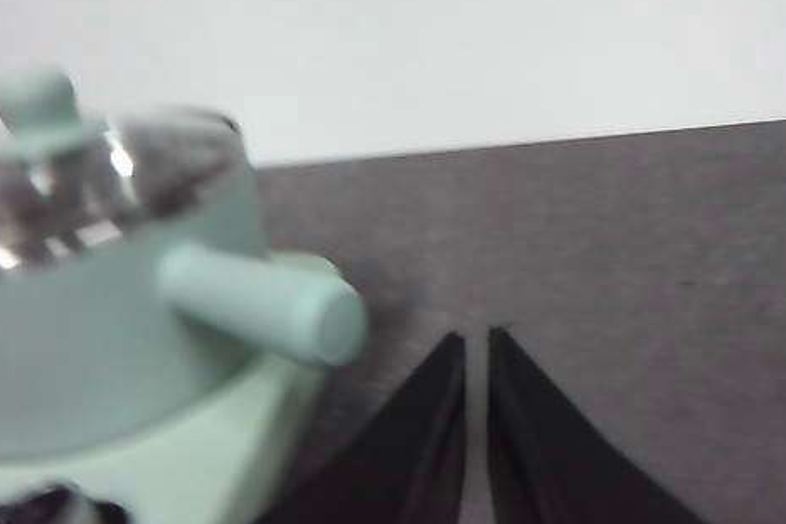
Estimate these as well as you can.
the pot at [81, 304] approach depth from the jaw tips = 14.3cm.
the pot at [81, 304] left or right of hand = Left.
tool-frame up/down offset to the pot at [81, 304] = 7.5cm down.
